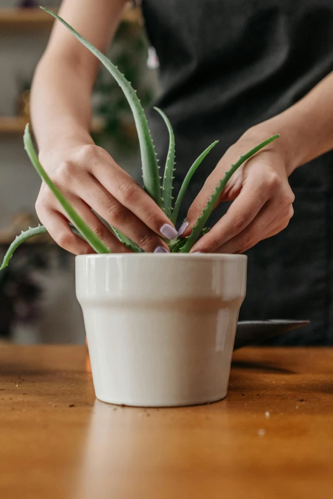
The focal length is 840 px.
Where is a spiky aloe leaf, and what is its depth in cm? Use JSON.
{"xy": [136, 112], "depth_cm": 78.7}
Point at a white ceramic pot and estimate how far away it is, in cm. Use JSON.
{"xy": [160, 325], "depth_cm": 75.1}
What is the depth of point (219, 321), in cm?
77.4
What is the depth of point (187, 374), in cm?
76.1
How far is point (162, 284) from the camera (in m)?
0.739
